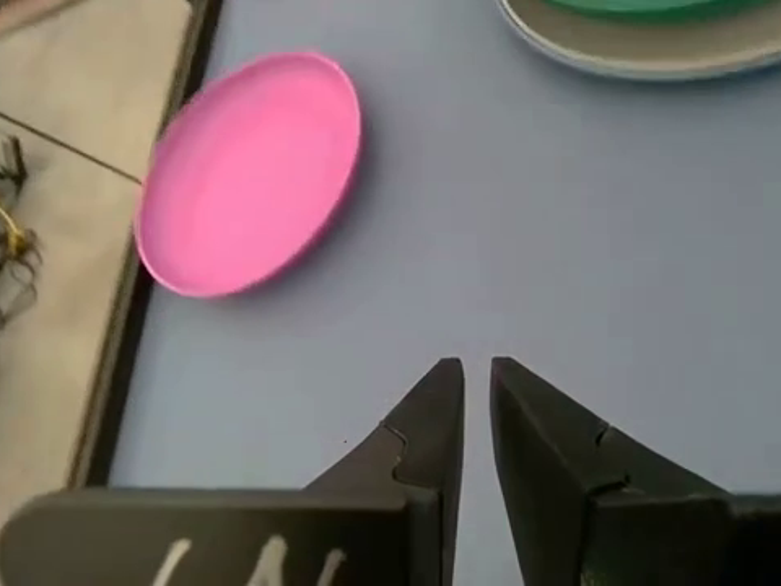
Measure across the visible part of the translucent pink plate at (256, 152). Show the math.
Physical size ≈ 19.9 cm
Edge pixels: (154, 277), (342, 70)
Apparent size = √((342 - 154)² + (277 - 70)²) = 280 px
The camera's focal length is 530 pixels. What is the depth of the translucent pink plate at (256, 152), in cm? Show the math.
Distance = focal length × physical size / apparent size = 530 × 19.9 / 280 = 37.7 cm
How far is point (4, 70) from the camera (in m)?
2.797
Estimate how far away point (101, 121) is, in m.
2.197
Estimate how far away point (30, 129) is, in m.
2.456
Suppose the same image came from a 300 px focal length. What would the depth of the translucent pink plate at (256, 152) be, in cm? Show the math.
Distance = focal length × physical size / apparent size = 300 × 19.9 / 280 = 21.3 cm
